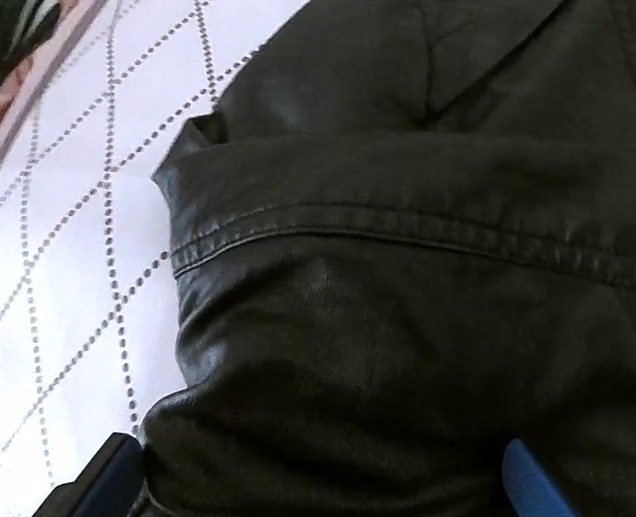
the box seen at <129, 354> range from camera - not in view
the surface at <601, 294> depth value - 8.0 cm
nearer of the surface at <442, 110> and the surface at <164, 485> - the surface at <164, 485>
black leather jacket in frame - true
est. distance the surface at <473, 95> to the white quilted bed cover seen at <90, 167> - 15.2 cm
